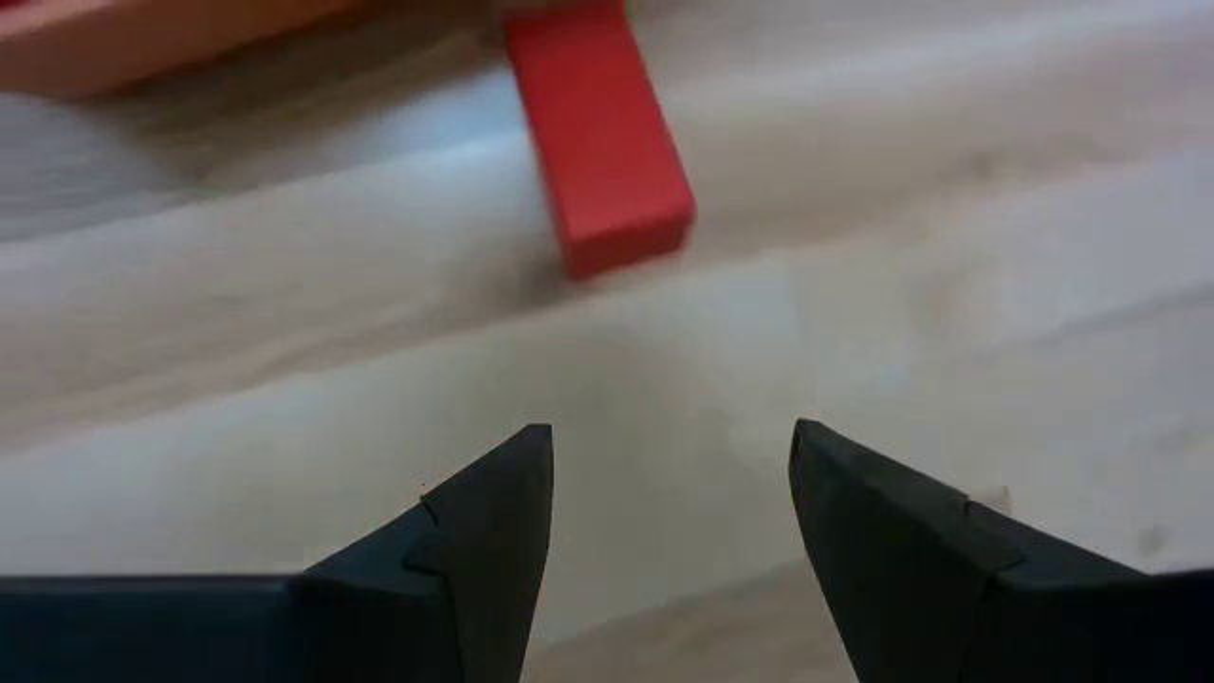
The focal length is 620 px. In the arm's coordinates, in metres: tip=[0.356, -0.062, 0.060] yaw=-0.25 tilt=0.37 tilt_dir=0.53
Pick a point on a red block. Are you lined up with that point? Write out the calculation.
Red block: pixel (598, 131)
Spot straight below the gripper: (596, 402)
Offset right in the picture ~ -0.004 m
Offset up in the picture ~ 0.065 m
Picture right, in the arm's axes = (cos(yaw), sin(yaw)) = (cos(-0.25), sin(-0.25)) = (0.969, -0.247)
Picture up, in the arm's axes = (-sin(yaw), cos(yaw)) = (0.247, 0.969)
Move = offset right * picture right + offset up * picture up = -0.004 * (0.969, -0.247) + 0.065 * (0.247, 0.969) = (0.012, 0.064) m
New position = tip + move = (0.356, -0.062) + (0.012, 0.064) = (0.368, 0.002) m
Length of the move = sqrt(0.012**2 + 0.064**2) = 0.065 m
Lined up (within 0.02 m)? 0.065 >= 0.02, so no
